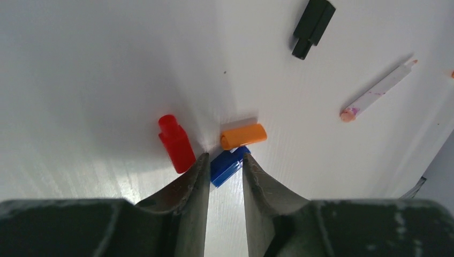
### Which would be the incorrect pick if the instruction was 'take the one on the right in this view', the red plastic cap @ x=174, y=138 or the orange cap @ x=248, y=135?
The red plastic cap

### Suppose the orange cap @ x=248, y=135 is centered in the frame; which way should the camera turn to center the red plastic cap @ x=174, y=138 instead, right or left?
Left

